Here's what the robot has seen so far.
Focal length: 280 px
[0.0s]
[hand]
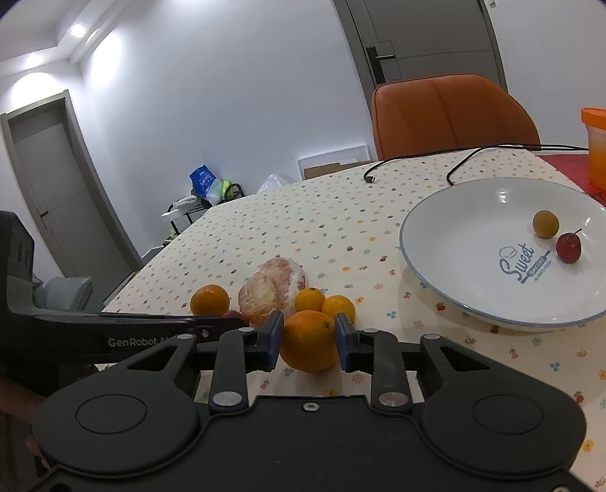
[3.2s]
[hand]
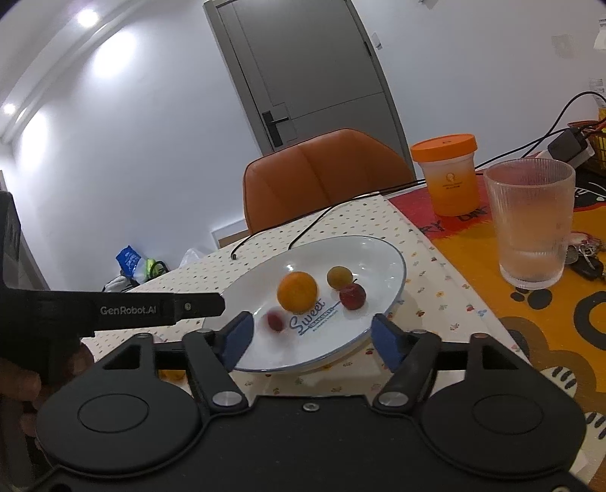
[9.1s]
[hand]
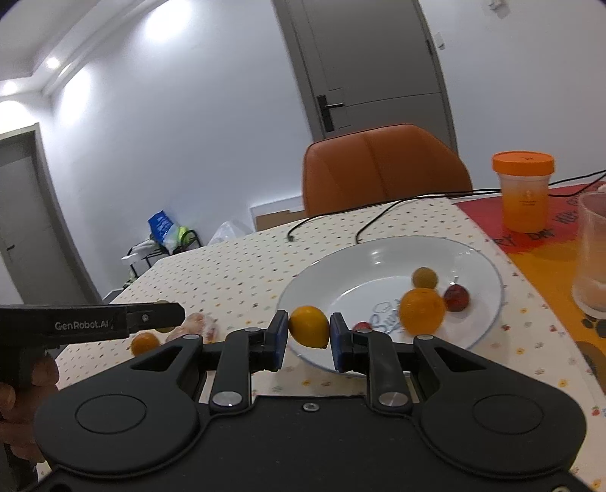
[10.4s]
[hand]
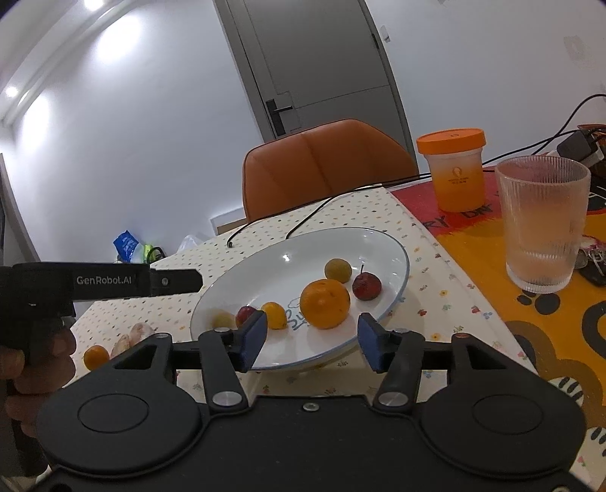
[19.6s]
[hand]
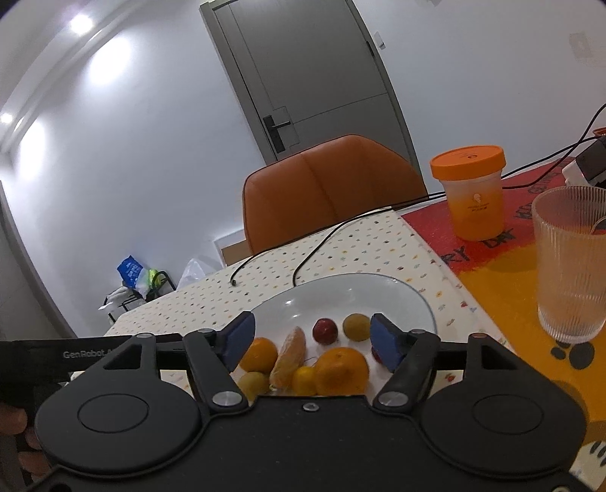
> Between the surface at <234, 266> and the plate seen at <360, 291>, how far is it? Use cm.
Approximately 36 cm
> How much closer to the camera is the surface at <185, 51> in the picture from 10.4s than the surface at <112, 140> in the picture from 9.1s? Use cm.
39 cm
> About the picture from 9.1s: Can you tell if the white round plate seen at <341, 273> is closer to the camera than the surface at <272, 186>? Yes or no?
Yes
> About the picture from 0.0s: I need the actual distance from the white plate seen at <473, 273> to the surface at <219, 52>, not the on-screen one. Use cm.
Approximately 195 cm
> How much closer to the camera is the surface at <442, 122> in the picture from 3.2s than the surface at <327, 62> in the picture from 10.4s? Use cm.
32 cm
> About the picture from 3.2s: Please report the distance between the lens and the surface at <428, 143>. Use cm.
Approximately 38 cm
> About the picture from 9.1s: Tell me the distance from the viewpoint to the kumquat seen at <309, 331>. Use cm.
Approximately 13 cm
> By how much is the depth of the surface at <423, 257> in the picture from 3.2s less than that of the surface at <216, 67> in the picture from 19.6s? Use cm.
108 cm
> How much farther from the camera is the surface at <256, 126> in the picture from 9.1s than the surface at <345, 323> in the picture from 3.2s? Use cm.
137 cm
